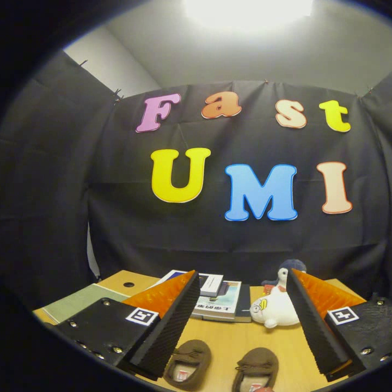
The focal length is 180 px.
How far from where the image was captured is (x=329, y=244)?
645 mm

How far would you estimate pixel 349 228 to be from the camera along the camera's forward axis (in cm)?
61.9

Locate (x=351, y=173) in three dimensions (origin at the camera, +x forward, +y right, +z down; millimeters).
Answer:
(653, 776, -149)

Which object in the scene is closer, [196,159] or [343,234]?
[343,234]

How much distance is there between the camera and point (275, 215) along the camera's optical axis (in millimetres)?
775

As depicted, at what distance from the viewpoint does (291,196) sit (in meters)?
0.759

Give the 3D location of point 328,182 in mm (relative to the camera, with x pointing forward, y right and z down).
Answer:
(695, 635, -84)

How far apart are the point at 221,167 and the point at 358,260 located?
3.021 feet

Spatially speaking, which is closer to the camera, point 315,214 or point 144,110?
point 315,214

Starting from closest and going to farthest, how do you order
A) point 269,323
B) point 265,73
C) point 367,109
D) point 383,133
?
point 269,323 → point 383,133 → point 367,109 → point 265,73

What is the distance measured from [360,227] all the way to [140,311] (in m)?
0.992

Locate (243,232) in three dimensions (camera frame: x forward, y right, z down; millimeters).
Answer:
(821, 224, 201)

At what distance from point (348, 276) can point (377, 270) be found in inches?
8.06

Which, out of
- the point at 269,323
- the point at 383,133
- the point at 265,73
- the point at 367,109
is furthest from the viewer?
the point at 265,73

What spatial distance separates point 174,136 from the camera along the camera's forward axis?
3.274 feet

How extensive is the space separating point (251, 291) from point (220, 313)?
0.284 meters

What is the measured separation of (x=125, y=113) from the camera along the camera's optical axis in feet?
3.704

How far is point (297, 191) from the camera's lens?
2.468 feet

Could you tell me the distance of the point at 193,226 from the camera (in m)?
0.897

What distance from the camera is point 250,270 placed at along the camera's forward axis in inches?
30.90

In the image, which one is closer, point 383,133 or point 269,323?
point 269,323

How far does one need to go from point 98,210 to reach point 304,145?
1284mm

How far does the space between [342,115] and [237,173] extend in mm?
786
